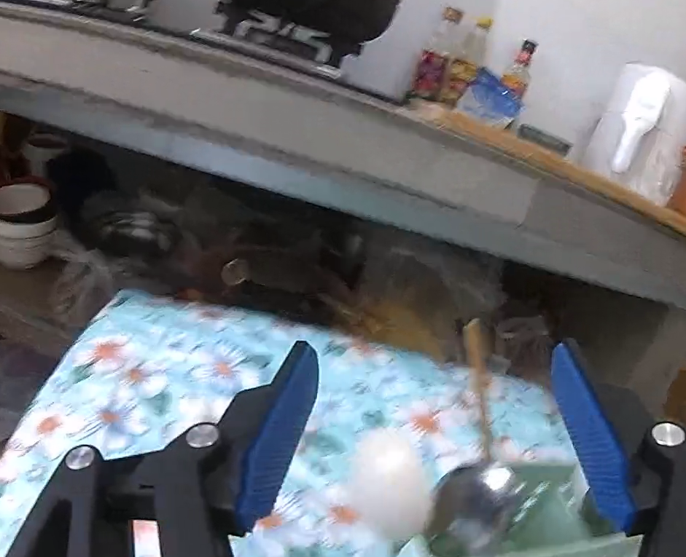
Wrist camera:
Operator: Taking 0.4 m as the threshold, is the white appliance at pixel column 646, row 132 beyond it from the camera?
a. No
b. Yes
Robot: b. Yes
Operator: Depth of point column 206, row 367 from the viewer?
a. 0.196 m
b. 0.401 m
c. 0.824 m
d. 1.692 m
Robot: b. 0.401 m
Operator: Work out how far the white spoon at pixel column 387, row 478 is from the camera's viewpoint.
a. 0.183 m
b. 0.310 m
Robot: a. 0.183 m
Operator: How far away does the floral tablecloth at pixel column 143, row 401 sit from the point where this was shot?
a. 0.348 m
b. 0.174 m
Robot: a. 0.348 m
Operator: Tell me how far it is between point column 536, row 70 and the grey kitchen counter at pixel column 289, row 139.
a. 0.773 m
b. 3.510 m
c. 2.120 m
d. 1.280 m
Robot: a. 0.773 m
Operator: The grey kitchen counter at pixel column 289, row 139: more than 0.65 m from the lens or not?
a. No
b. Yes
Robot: a. No
